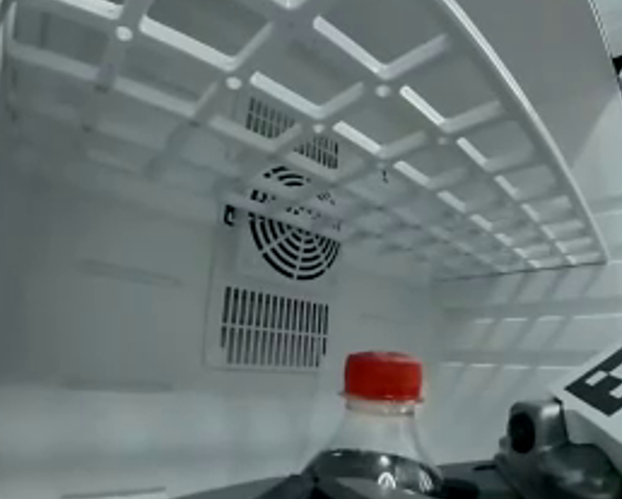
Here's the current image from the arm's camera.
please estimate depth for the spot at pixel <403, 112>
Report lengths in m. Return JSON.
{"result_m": 0.122}
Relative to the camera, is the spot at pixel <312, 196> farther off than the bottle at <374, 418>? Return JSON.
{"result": true}
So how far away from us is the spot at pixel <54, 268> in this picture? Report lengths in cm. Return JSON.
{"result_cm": 15.9}
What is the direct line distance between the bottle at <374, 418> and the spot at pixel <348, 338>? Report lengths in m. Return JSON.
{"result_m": 0.158}
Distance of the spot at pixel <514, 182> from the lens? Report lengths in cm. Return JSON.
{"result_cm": 31.1}
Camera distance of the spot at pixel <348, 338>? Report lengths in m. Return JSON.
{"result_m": 0.277}
